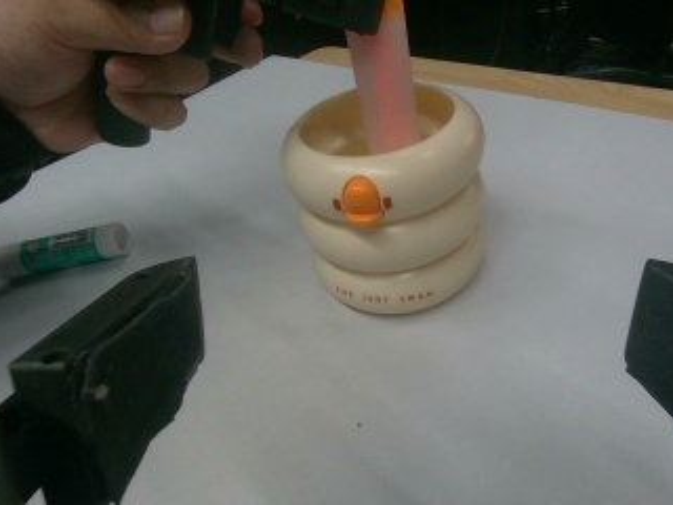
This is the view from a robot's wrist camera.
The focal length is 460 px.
point [337, 106] further than 16 cm from cam
Reply YES or NO. Answer: YES
I want to know how far point [602, 102] is from the camera. (in cm) Roughly is fine. Leave out the unit. Answer: 42
Is point [623, 430] nearer than 40 cm to the camera or not? Reply YES or NO. Answer: YES
From this vantage point, how far off is point [520, 398]? (in cm) Roughly is fine. Leave out the unit. Answer: 20
Work out how far point [526, 362] is from point [520, 398]. (in cm) Roughly is fine. Leave out the unit. Answer: 2
what depth is point [484, 468] at
(in cm) Roughly is fine. Leave out the unit. Answer: 19
